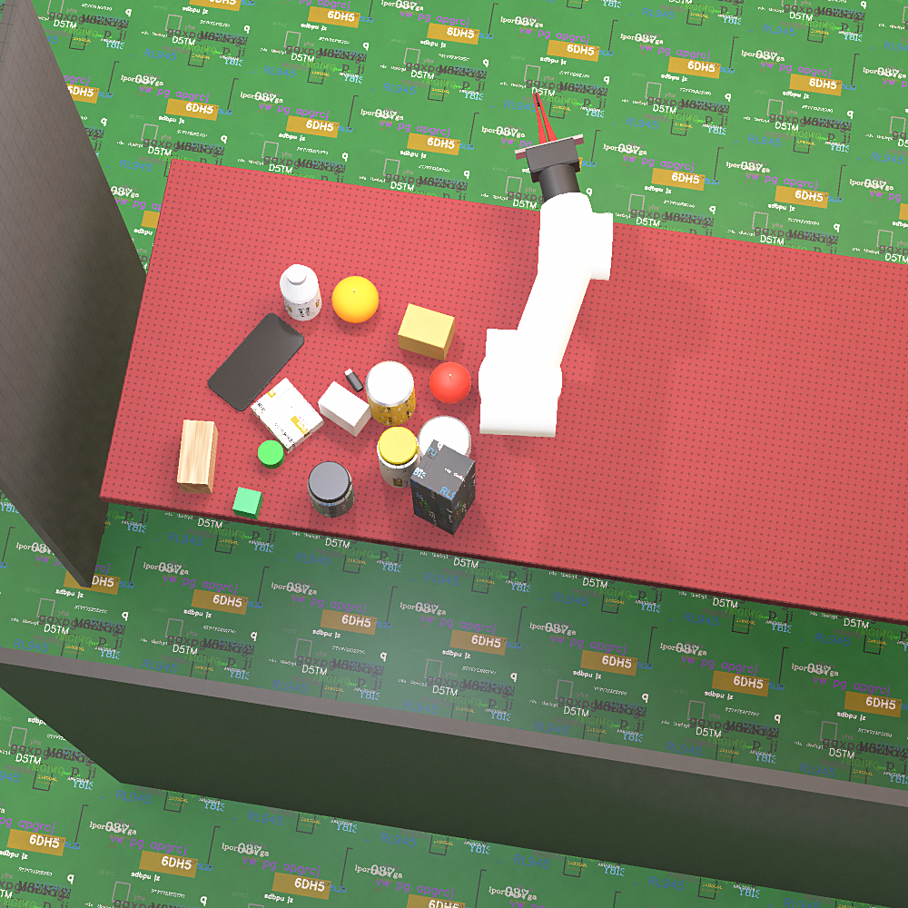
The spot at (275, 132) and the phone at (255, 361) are 1.0 m apart.
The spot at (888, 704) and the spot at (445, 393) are 1.2 m apart.
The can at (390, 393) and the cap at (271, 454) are 0.2 m apart.
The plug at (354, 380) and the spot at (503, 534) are 0.3 m apart.
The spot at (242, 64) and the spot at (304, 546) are 1.0 m apart.
